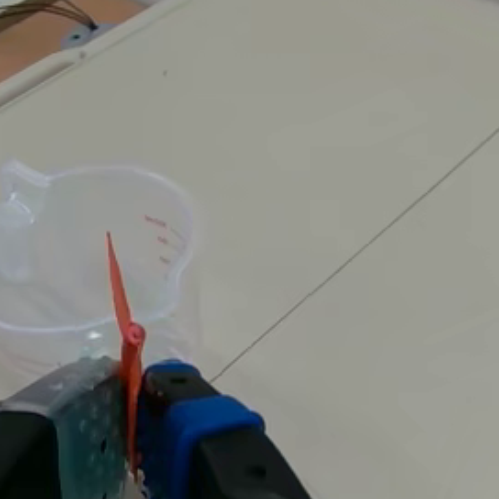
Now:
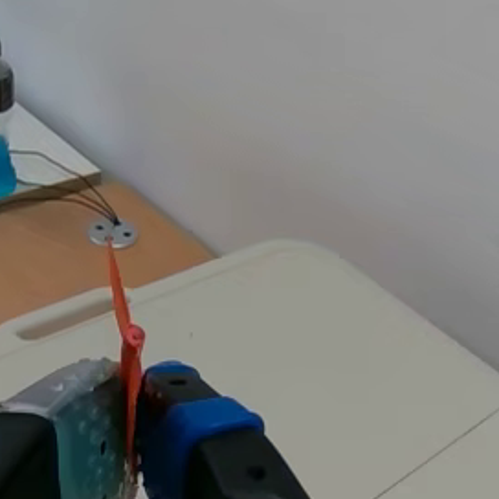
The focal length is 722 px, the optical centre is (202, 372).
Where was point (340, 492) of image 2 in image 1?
[373, 200]
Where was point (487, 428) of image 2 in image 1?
out of view
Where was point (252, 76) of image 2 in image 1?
out of view
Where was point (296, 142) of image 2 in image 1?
out of view
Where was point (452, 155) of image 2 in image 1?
out of view
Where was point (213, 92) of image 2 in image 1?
out of view
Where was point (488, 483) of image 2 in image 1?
out of view
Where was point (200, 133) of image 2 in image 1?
out of view
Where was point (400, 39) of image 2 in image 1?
out of view
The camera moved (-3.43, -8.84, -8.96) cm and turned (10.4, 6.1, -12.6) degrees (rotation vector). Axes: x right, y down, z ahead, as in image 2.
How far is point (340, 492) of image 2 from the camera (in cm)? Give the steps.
Match in image 1: (373, 200)
Lens distortion: small
With the camera's turn undone = (373, 200) rotated by (-10.4, -6.1, 12.6) degrees = (309, 366)
Parallax in y = 366 - 492 = -126 px
Pixels from centre = 366 - 372 = -6 px
Depth = (focal length × move down - pixels from centre × move ahead) / parallax = (722 × (-8.84) - (-6) × (-8.96)) / (-126) = (-6382.48 - 53.76) / (-126) = -6436.24 / (-126) = 51.1 cm
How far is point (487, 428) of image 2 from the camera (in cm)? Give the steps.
Match in image 1: out of view, so can't triangulate
Depth by eye ≈ 57.1 cm
